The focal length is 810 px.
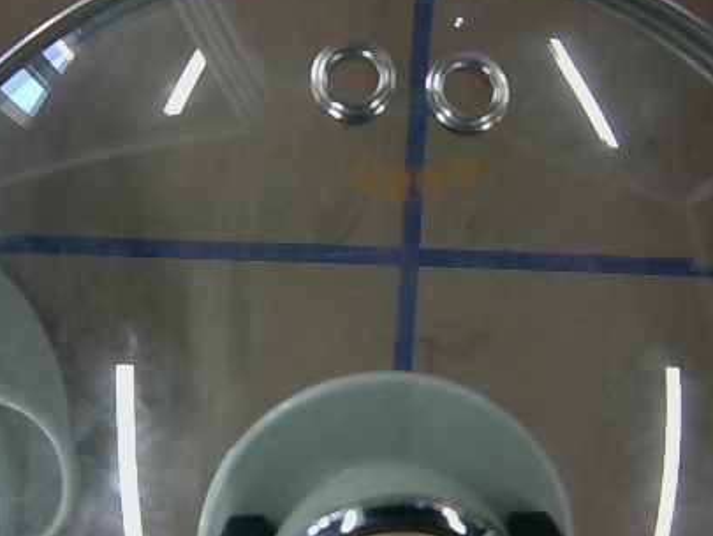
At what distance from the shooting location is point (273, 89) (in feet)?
0.65

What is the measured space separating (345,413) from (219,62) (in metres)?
0.09

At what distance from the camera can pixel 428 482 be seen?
0.468 feet

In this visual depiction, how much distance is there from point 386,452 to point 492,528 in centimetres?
2.4

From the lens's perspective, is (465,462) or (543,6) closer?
(465,462)

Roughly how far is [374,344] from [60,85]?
28.5 centimetres

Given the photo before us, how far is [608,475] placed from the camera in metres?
0.44

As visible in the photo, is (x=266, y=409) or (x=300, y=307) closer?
(x=266, y=409)

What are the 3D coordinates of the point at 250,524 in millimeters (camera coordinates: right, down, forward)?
(-19, 47, 150)

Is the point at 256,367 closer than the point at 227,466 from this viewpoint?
No

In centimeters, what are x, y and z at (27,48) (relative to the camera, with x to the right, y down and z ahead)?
(-7.4, -5.0, 18.1)

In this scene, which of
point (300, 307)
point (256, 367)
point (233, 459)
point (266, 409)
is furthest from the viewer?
point (300, 307)

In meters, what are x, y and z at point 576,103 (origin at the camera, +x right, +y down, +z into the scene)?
(0.055, -0.041, 0.205)

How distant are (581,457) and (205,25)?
34.0cm

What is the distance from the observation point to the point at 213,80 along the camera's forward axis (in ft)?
0.64

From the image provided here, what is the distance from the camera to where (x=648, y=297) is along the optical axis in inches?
16.15

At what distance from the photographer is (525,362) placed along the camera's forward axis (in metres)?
0.45

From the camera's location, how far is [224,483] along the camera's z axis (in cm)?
15.0

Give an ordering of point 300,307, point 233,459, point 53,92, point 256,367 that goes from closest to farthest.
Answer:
point 233,459 < point 53,92 < point 256,367 < point 300,307

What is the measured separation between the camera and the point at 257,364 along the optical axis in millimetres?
423

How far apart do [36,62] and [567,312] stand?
326 mm

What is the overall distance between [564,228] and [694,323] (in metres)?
0.08

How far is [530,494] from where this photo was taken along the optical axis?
15.1 centimetres
